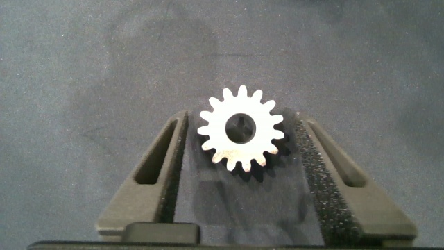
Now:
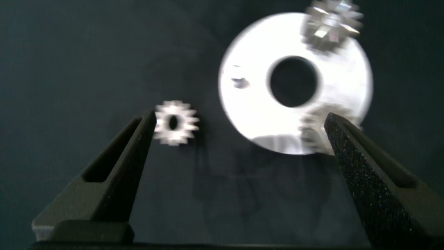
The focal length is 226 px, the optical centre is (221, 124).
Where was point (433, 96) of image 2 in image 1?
out of view
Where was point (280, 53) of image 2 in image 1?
out of view
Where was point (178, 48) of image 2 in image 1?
out of view
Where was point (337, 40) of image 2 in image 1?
out of view
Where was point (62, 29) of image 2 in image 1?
out of view
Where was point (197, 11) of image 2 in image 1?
out of view
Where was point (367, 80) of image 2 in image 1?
out of view
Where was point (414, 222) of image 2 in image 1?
on the gripper
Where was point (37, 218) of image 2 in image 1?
on the gripper
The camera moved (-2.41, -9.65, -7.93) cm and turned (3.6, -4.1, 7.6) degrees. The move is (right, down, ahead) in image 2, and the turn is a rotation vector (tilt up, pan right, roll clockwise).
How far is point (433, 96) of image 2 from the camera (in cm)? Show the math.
Match in image 1: out of view, so can't triangulate
Depth ≈ 20.6 cm
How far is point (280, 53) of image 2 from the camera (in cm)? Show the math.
Match in image 1: out of view, so can't triangulate
Depth ≈ 21.6 cm
